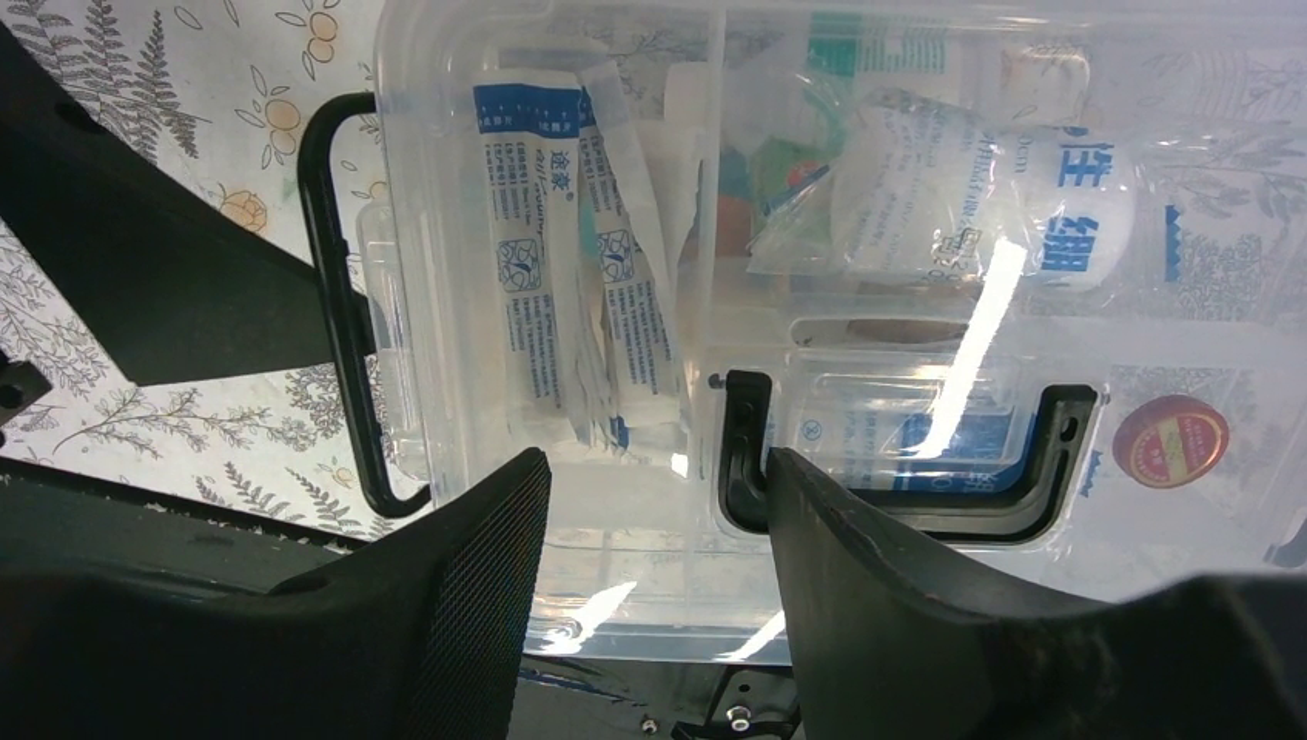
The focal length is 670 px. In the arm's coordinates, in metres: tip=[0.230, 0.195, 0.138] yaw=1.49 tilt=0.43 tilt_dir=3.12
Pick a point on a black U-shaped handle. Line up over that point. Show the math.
Black U-shaped handle: at (347, 335)
Going straight down, the gripper lands at: (658, 423)
Gap right in the picture ~ -0.073 m
Gap up in the picture ~ 0.023 m
Picture right, in the arm's axes = (cos(yaw), sin(yaw)) = (cos(1.49), sin(1.49)) = (0.081, 0.997)
Picture up, in the arm's axes = (-sin(yaw), cos(yaw)) = (-0.997, 0.081)
Move = gap right * picture right + gap up * picture up = -0.073 * (0.081, 0.997) + 0.023 * (-0.997, 0.081) = (-0.029, -0.071) m
New position = tip + move = (0.230, 0.195) + (-0.029, -0.071) = (0.201, 0.124) m
Length of the move = sqrt((-0.029)**2 + (-0.071)**2) = 0.077 m
Lined up already (within 0.02 m)? 0.077 >= 0.02, so no
